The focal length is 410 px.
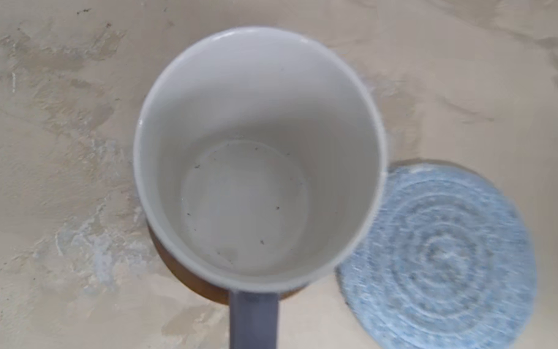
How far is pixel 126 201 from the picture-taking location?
0.726 feet

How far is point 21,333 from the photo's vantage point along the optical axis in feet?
0.65

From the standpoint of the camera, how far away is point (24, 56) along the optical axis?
0.23m

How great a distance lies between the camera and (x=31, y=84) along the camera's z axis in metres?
0.23

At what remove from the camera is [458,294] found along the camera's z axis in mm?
228

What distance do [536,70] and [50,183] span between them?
300mm

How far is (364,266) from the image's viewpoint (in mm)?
225

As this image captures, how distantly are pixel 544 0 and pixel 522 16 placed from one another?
0.067 ft

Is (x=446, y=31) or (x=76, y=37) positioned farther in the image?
(x=446, y=31)

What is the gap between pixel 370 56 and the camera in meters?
0.27

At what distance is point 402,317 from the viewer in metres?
0.22

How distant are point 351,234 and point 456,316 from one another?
12.3cm

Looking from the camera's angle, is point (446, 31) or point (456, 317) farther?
point (446, 31)

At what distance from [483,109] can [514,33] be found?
5.6cm

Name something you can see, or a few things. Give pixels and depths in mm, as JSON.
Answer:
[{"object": "lavender cup", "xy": [256, 162], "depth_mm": 232}]

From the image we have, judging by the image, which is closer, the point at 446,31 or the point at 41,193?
the point at 41,193

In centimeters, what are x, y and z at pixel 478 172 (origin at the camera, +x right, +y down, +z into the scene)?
(11.5, -0.1, 25.5)

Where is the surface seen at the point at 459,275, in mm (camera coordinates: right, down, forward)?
(96, 52, 231)
